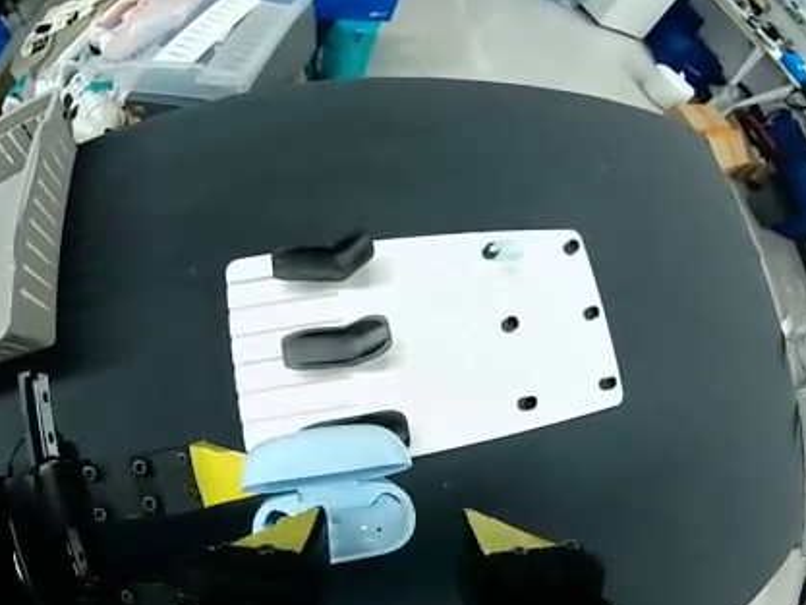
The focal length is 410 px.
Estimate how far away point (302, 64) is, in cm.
60.8
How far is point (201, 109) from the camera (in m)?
0.308
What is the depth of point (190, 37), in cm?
44.1
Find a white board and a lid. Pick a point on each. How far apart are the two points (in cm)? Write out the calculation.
White board: at (459, 375), depth ~ 28.8 cm
Lid: at (335, 453), depth ~ 10.6 cm
Offset across the image ~ 6.4 cm
Depth offset = 28.8 - 10.6 = 18.2 cm
Distance = sqrt(offset across the image**2 + depth offset**2) = sqrt(6.4**2 + 18.2**2) = 19.3 cm
